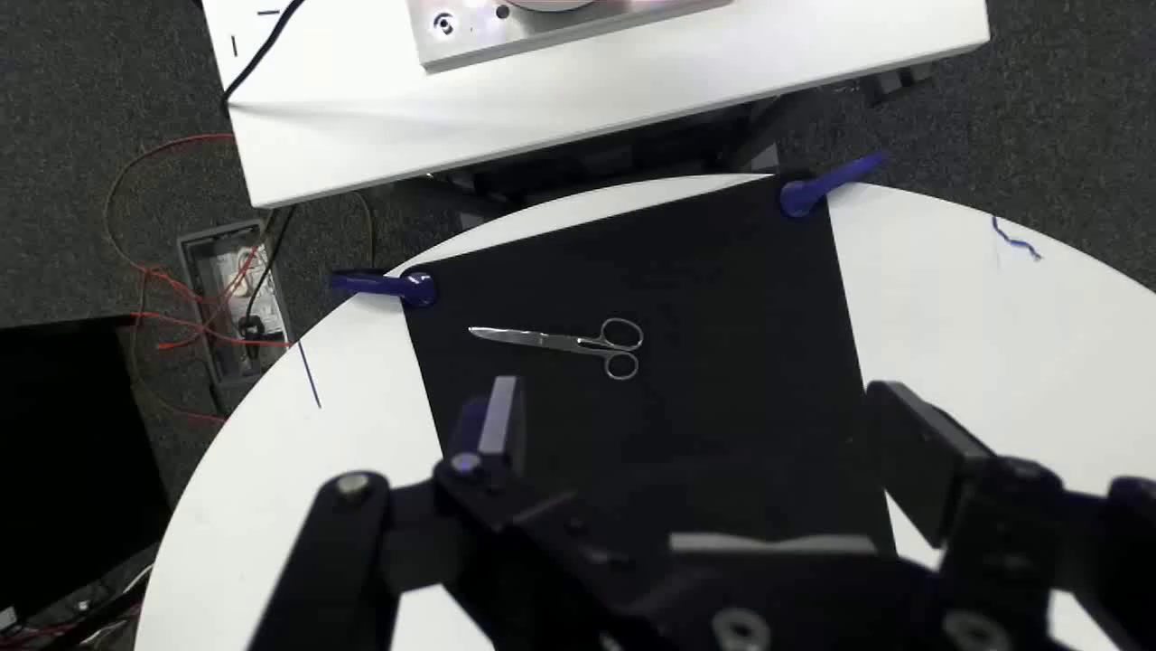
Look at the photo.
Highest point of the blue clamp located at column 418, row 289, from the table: 2.0 cm
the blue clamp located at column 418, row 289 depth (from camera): 53.6 cm
